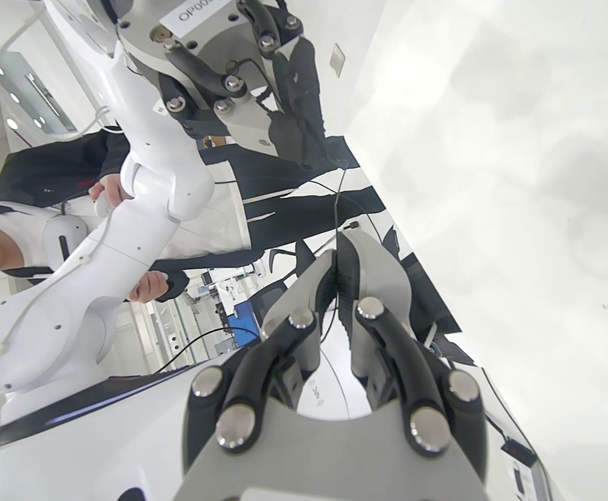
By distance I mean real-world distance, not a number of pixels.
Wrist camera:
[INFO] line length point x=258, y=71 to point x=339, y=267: 11.2 centimetres
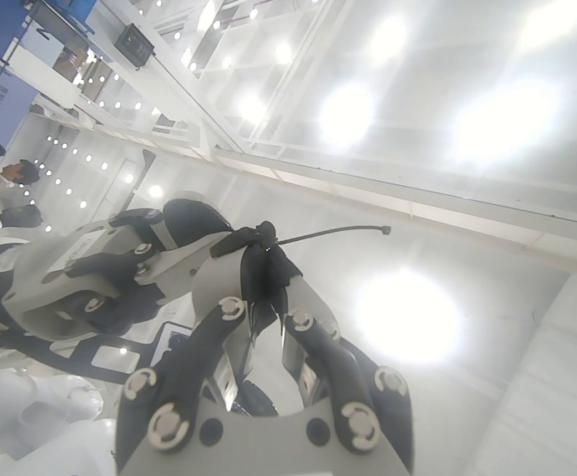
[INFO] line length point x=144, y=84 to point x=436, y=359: 696.3 centimetres
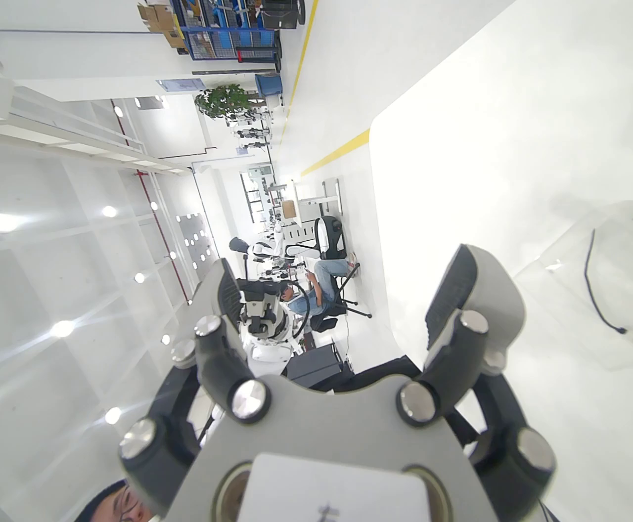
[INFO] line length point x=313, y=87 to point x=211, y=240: 534.7 centimetres
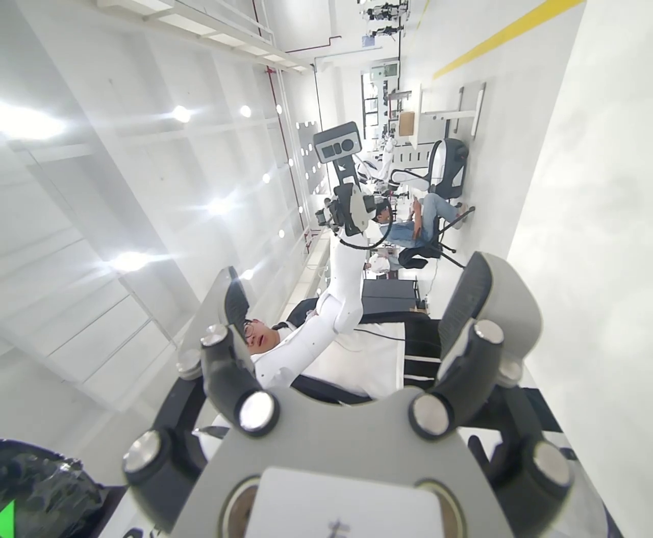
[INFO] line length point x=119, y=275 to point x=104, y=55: 264.9 centimetres
